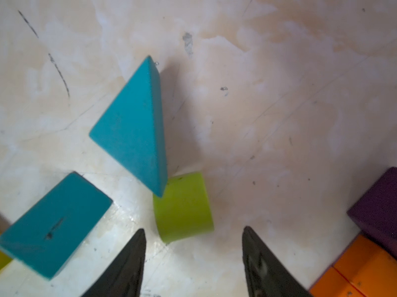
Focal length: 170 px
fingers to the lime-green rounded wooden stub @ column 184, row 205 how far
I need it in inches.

0.9 inches.

